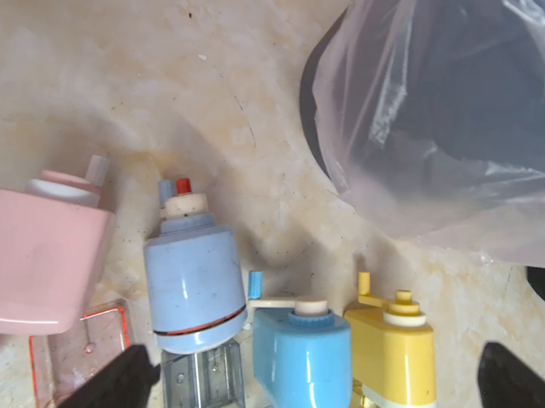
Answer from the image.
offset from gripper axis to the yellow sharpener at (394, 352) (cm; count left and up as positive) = [-6, -15]
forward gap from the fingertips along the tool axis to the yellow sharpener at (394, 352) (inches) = 5
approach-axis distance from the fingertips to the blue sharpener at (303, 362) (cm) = 9
